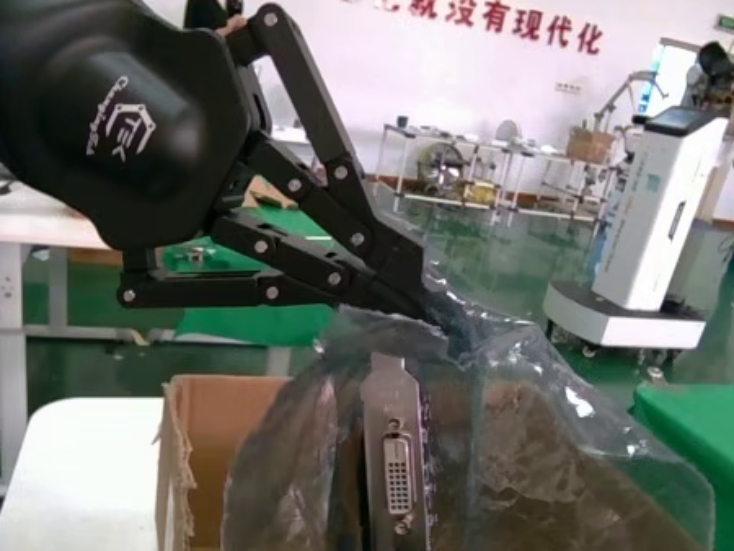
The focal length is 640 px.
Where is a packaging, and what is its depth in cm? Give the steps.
Position in the image: (588, 145)
Endpoints: (567, 141), (611, 150)
Size in the image = √((611 − 567)² + (150 − 141)²) = 45 px
Actual size ≈ 34.9 cm
Depth = focal length × actual size ÷ size in the image = 640 × 34.9 ÷ 45 = 496.4 cm
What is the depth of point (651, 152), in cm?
284.2
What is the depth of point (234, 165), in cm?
20.7
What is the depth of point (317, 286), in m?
0.22
